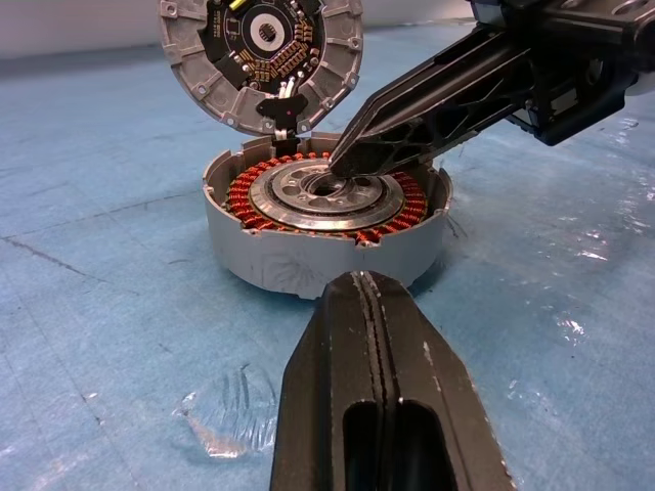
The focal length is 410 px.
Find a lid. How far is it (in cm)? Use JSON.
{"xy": [267, 65], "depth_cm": 18.0}
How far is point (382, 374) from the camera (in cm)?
6.3
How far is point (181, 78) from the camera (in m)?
0.16
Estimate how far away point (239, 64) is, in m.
0.17
